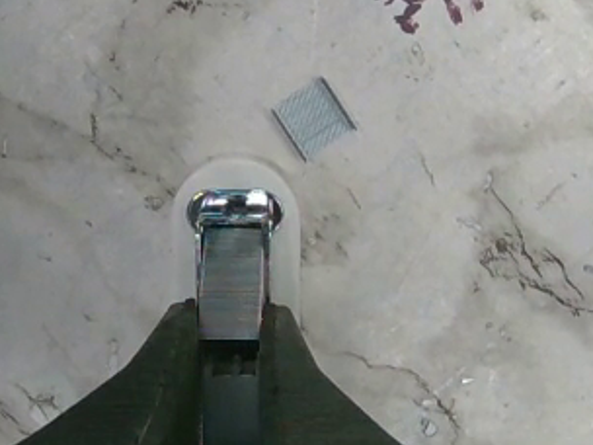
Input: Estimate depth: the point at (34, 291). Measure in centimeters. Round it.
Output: ~17 cm
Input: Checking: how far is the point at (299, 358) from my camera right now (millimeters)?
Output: ~115 mm
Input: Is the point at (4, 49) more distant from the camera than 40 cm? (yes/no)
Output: no
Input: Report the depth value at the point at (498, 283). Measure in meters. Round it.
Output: ~0.17 m
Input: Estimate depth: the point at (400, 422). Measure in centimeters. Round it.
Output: ~18 cm
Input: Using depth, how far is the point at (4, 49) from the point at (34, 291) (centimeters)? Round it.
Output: ~5 cm
